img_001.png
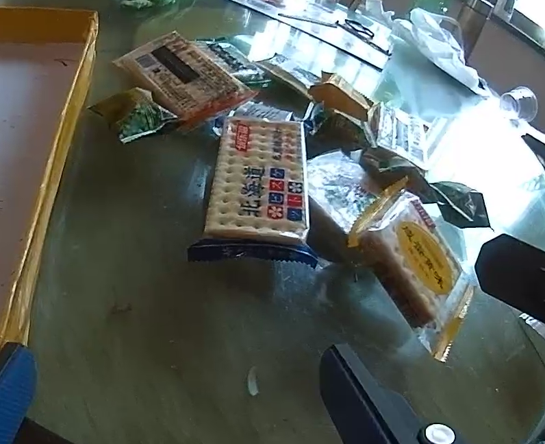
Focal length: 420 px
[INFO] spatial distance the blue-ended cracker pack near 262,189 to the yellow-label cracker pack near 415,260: 9.9 centimetres
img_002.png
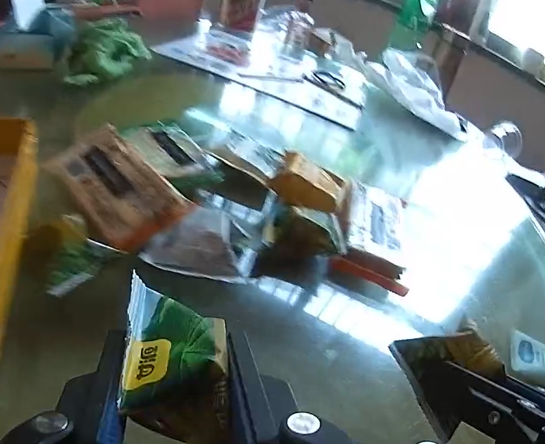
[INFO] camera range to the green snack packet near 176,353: 9.8 centimetres
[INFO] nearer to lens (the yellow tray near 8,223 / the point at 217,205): the yellow tray near 8,223
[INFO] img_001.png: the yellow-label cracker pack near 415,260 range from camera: 23.7 centimetres
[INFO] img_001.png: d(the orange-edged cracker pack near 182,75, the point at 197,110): 4.1 centimetres
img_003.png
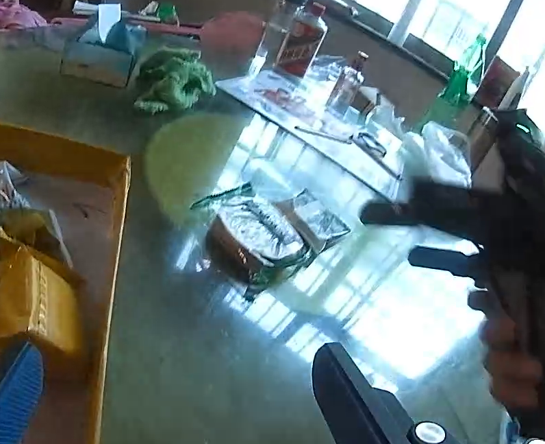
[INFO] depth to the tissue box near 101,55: 43.4 centimetres
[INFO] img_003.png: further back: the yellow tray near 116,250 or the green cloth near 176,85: the green cloth
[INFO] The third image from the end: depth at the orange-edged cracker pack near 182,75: 30.8 centimetres
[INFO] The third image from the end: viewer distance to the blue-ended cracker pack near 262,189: 24.1 centimetres
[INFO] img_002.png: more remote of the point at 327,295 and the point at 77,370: the point at 327,295
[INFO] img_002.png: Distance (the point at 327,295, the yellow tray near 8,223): 23.6 centimetres
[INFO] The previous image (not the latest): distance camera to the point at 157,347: 9.9 centimetres
